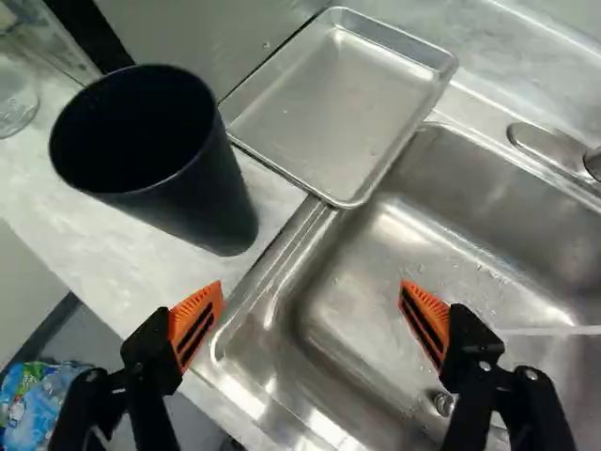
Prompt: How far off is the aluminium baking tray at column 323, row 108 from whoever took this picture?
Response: 0.33 meters

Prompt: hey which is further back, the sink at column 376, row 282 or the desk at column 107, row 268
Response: the sink

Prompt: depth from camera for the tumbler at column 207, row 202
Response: 0.14 meters

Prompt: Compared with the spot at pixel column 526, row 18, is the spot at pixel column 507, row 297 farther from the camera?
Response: yes

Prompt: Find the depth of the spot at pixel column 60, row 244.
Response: 0.27 meters

